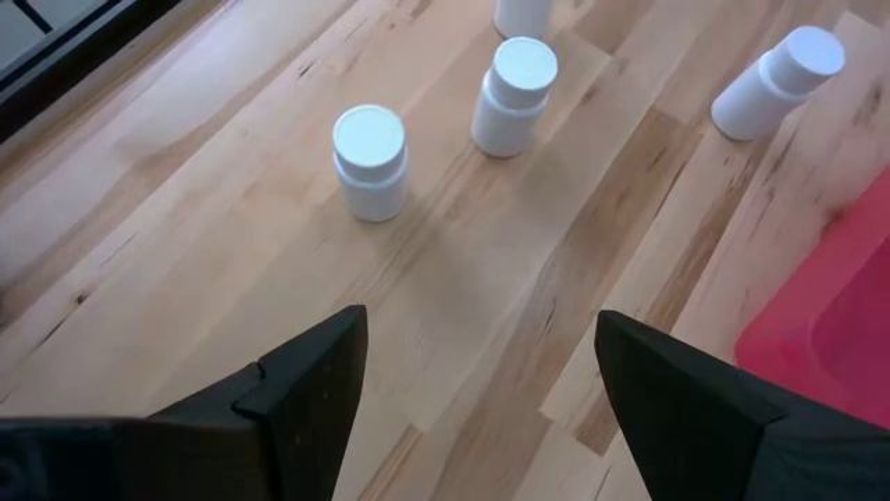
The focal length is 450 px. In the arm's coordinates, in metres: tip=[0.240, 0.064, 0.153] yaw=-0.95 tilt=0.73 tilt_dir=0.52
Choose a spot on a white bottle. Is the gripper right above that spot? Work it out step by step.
White bottle: pixel (776, 84)
Going straight down, the gripper lands at: (442, 390)
Gap right in the image ≈ 0.203 m
Gap up in the image ≈ 0.179 m
Image right, in the arm's axes = (cos(yaw), sin(yaw)) = (cos(-0.95), sin(-0.95)) = (0.582, -0.813)
Image up, in the arm's axes = (-sin(yaw), cos(yaw)) = (0.813, 0.582)
Move = gap right × image right + gap up × image up = 0.203 × (0.582, -0.813) + 0.179 × (0.813, 0.582) = (0.264, -0.061) m
Goal = tip + move = (0.240, 0.064) + (0.264, -0.061) = (0.504, 0.003) m
Distance to move = √(0.264² + (-0.061)²) = 0.271 m
Lined up (within 0.02 m)? 0.271 ≥ 0.02, so no
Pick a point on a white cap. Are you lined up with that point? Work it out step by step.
White cap: pixel (369, 130)
Going straight down, the gripper lands at: (442, 390)
Gap right in the image ≈ -0.042 m
Gap up in the image ≈ 0.118 m
Image right, in the arm's axes = (cos(yaw), sin(yaw)) = (cos(-0.95), sin(-0.95)) = (0.582, -0.813)
Image up, in the arm's axes = (-sin(yaw), cos(yaw)) = (0.813, 0.582)
Move = gap right × image right + gap up × image up = -0.042 × (0.582, -0.813) + 0.118 × (0.813, 0.582) = (0.071, 0.103) m
Goal = tip + move = (0.240, 0.064) + (0.071, 0.103) = (0.311, 0.167) m
Distance to move = √(0.071² + 0.103²) = 0.125 m
Lined up (within 0.02 m)? 0.125 ≥ 0.02, so no
